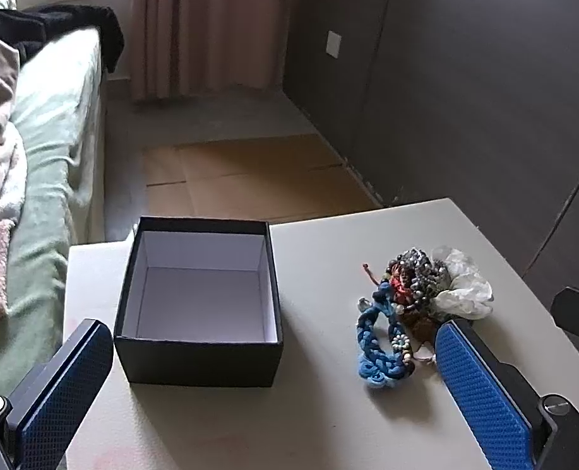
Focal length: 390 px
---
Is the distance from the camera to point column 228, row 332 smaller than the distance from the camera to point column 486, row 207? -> Yes.
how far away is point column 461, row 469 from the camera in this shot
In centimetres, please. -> 22.4 cm.
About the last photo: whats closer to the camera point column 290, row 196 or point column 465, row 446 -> Point column 465, row 446.
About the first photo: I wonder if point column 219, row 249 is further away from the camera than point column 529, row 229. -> No.
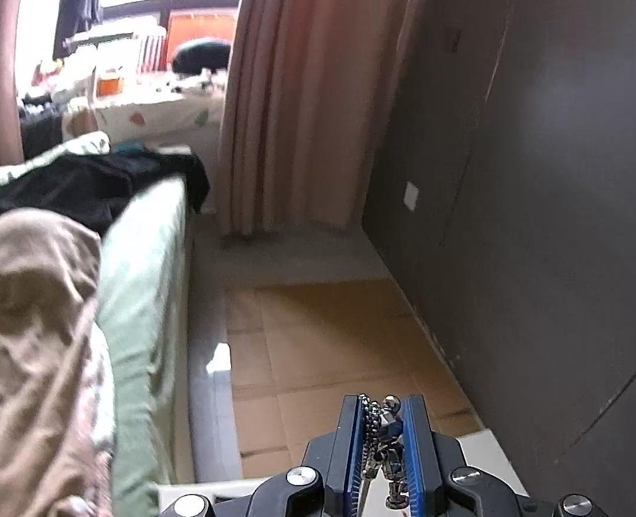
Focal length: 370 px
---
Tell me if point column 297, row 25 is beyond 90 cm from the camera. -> Yes.
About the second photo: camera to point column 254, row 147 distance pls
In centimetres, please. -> 141.6 cm.
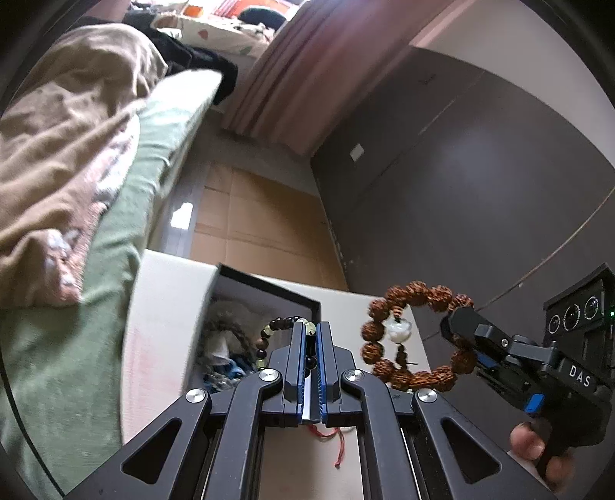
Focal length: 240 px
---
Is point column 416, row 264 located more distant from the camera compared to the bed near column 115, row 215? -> Yes.
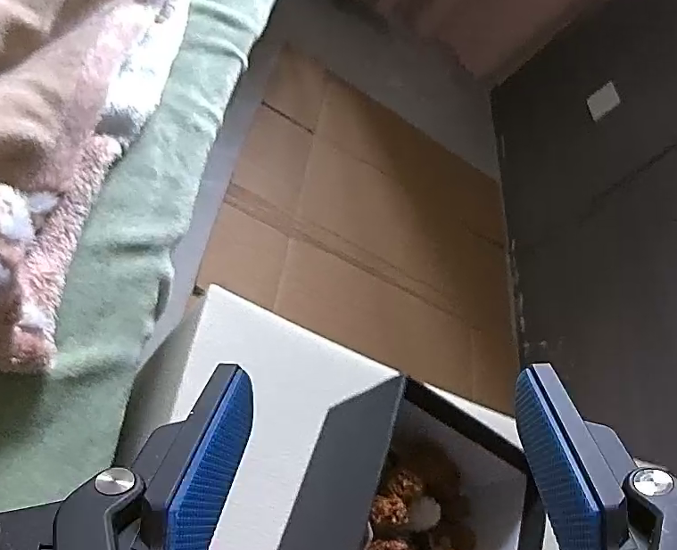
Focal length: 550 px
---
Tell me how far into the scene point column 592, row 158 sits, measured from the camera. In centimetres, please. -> 116.2 cm.
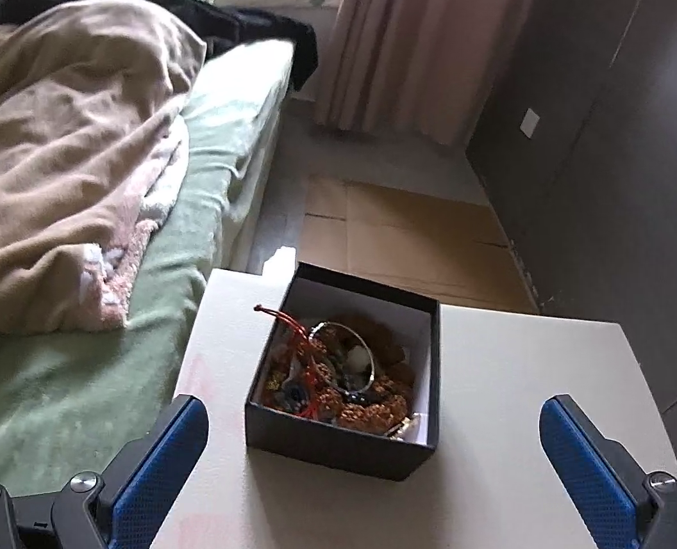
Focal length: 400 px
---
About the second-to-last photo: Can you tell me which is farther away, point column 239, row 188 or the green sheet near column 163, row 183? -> Point column 239, row 188.
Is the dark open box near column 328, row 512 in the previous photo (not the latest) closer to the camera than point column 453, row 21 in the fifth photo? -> Yes.
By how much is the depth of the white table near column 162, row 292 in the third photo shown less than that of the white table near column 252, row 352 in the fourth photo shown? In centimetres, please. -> 6.3 cm.
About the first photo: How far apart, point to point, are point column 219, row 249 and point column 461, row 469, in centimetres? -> 26.0 cm.
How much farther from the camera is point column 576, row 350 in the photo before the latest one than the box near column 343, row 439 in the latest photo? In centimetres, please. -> 80.4 cm.
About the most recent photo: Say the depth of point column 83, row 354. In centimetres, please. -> 24.6 cm.
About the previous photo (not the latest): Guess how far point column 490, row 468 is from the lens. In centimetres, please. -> 26.3 cm.
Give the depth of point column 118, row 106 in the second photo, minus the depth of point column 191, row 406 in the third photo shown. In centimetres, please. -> 124.6 cm.
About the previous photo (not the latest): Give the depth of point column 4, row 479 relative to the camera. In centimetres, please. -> 17.1 cm.
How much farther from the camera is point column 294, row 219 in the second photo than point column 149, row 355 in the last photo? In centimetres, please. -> 141.2 cm.
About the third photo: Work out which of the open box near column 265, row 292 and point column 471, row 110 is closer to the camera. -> The open box near column 265, row 292.
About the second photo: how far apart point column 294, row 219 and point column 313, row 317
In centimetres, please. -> 56.9 cm.
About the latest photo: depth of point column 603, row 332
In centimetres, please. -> 36.2 cm.
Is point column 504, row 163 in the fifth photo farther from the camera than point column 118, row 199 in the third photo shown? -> Yes.
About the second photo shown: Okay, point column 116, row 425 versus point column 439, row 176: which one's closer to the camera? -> Point column 116, row 425.
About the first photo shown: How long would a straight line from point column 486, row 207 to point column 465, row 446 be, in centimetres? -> 68.7 cm.
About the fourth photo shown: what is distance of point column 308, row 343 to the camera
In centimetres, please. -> 27.9 cm.
